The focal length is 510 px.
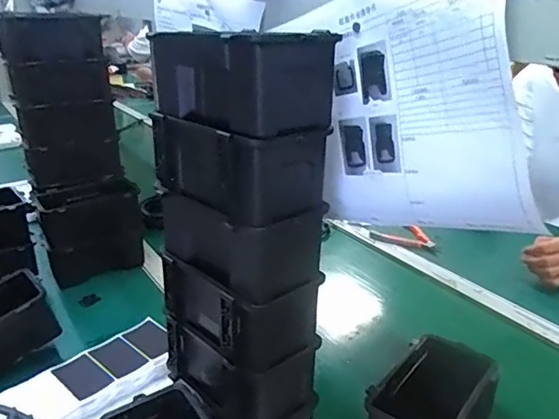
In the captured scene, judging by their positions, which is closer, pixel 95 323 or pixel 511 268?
pixel 95 323

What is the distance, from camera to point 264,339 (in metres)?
0.479

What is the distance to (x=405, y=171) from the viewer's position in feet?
1.373

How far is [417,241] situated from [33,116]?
81.2 centimetres

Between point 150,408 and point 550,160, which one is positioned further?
point 550,160

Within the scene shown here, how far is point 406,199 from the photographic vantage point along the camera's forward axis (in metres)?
0.426

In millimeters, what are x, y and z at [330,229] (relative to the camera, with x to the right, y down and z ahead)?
(117, 46, 1161)

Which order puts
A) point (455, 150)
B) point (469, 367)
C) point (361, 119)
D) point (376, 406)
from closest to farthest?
point (455, 150) < point (361, 119) < point (376, 406) < point (469, 367)

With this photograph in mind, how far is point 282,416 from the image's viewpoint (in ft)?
1.746

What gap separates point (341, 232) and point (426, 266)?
22.7 cm

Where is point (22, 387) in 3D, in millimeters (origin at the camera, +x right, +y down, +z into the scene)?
(-326, 226, 651)

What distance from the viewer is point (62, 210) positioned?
2.913ft

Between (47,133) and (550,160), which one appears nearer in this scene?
(47,133)

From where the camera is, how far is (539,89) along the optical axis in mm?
1256

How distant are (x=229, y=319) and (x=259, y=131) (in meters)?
0.192

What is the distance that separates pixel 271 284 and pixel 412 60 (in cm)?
22.6

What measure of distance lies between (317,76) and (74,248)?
63.8 centimetres

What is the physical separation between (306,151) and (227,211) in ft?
0.285

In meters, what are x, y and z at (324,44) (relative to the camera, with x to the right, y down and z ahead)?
(0.038, -0.138, 0.422)

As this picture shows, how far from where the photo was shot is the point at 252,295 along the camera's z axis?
467mm

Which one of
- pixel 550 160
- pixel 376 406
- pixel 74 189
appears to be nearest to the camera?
pixel 376 406

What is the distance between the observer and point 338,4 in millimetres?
451

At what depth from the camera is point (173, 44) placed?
1.553ft
